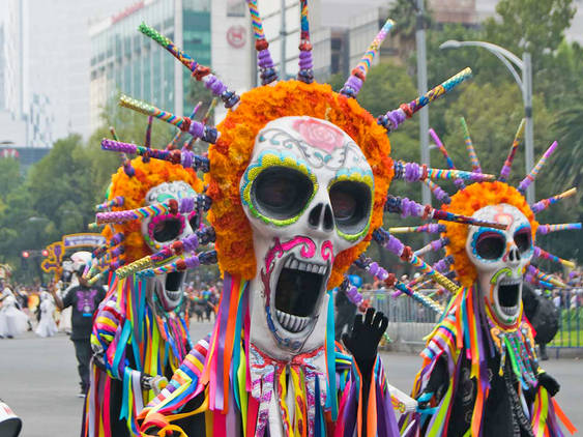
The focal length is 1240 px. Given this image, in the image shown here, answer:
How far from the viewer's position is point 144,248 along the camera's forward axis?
7.44 meters

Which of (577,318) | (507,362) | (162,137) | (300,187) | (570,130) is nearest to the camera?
(300,187)

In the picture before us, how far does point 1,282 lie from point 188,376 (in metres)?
50.6

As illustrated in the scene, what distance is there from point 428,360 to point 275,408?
3.07 m

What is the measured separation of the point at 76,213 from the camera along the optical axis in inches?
3061

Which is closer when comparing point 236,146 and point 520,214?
point 236,146

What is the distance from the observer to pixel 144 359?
7.33 m

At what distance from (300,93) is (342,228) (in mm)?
543

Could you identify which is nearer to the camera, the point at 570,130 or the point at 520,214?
the point at 520,214

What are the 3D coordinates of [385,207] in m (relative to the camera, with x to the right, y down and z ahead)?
(0.36, -0.04, 4.74)

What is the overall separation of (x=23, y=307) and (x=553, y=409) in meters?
41.3

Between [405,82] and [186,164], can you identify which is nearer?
[186,164]

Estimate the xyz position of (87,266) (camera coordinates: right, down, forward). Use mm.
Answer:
(-2149, 507, 13021)

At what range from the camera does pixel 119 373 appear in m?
7.05

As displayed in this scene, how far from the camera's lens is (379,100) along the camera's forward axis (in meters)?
48.9

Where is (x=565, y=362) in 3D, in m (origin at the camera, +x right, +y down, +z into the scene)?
(3.95, 2.08, 17.85)

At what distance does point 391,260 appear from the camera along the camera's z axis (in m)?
51.7

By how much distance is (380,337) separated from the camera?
452cm

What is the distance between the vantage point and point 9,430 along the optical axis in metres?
4.87

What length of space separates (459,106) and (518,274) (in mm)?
40080

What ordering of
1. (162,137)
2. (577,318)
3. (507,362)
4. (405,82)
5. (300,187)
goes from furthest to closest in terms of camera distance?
(162,137) → (405,82) → (577,318) → (507,362) → (300,187)

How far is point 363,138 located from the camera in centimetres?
465

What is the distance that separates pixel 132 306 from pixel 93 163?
6807cm
